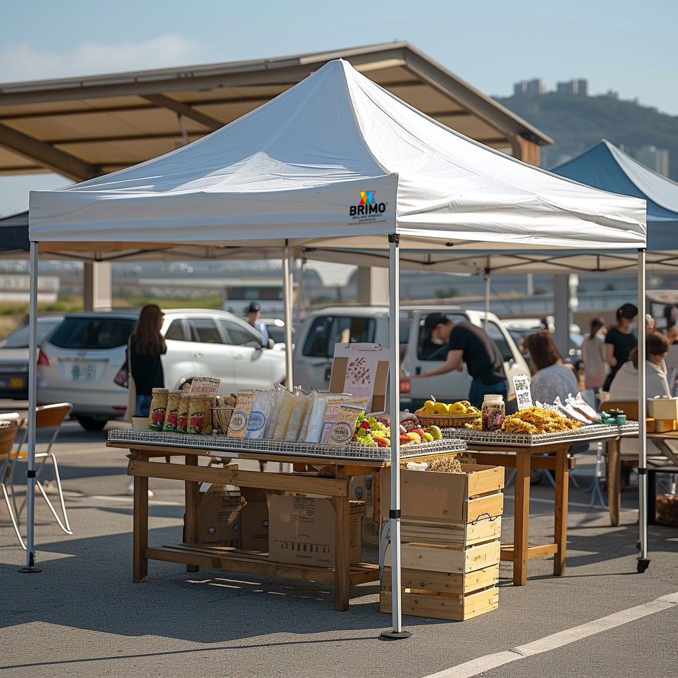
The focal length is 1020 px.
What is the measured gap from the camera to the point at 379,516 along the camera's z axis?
7.65 m

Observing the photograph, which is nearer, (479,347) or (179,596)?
(179,596)

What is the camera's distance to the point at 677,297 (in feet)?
226

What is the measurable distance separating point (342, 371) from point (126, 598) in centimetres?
229

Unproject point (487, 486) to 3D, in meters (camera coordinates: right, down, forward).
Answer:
(0.91, 0.90, 6.23)

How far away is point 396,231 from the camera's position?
5.61 m

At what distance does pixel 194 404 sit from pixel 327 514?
3.76ft

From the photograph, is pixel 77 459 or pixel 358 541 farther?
pixel 77 459

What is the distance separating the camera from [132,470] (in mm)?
6996

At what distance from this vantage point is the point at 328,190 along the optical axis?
590 centimetres

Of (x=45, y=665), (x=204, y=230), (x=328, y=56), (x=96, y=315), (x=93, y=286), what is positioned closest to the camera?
(x=45, y=665)

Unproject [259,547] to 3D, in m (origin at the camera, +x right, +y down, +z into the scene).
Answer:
(-0.58, 1.53, 7.47)

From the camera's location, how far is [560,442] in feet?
23.6

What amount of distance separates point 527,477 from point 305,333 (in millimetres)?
8359

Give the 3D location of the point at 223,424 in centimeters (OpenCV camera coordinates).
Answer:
(-77, 57, 680)

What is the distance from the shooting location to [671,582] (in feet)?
23.0

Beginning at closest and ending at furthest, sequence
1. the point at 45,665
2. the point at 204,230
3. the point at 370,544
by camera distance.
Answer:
the point at 45,665 < the point at 204,230 < the point at 370,544

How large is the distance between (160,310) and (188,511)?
129 inches

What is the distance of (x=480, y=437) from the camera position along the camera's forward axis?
23.6 ft

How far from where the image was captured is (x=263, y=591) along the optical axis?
22.2 ft

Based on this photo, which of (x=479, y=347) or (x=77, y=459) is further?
(x=77, y=459)

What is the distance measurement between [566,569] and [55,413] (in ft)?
14.7

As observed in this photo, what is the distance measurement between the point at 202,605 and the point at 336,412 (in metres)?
1.49
